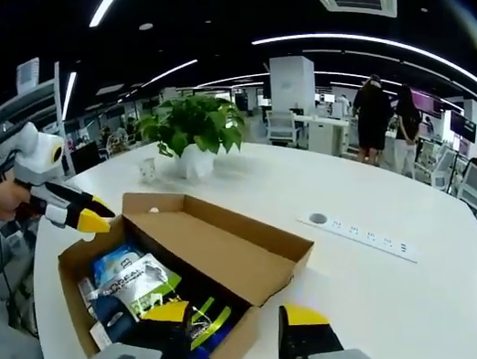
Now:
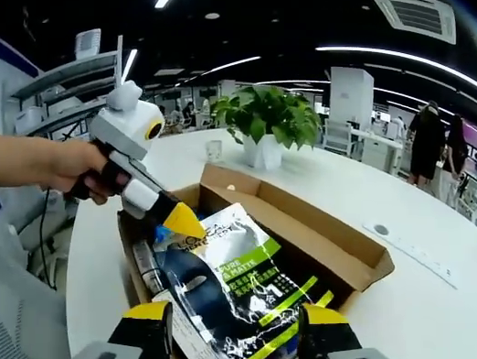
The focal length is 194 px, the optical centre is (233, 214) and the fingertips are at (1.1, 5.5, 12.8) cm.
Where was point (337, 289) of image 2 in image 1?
[234, 305]
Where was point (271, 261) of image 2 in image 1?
[174, 292]
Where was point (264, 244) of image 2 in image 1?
[168, 280]
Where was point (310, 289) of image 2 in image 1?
[208, 310]
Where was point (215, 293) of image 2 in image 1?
[129, 323]
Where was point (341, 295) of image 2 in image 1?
[239, 310]
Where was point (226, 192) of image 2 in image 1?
[148, 217]
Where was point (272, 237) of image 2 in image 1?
[175, 271]
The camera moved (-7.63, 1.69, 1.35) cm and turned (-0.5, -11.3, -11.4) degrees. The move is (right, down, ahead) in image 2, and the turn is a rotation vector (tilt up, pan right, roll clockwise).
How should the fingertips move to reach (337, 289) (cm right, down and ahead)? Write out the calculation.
In image 1: (234, 305)
Lens distortion: too large to triangulate
Depth by eye ~ 15.4 cm
Right of the camera ~ 9.8 cm
Down from the camera ~ 7.1 cm
From the fingertips = (right, down, depth) - fingertips = (9.8, 7.1, 15.4) - (1.1, 5.5, 12.8) = (8.7, 1.6, 2.6) cm
Would the fingertips close on that exact spot? no
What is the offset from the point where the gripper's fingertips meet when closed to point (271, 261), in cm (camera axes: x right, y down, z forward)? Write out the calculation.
In image 1: (174, 292)
Lens distortion: too large to triangulate
Depth by eye ~ 18.9 cm
Right of the camera ~ 3.9 cm
Down from the camera ~ 4.8 cm
From the fingertips = (right, down, depth) - fingertips = (3.9, 4.8, 18.9) - (1.1, 5.5, 12.8) = (2.8, -0.7, 6.1) cm
Would the fingertips close on that exact spot? no
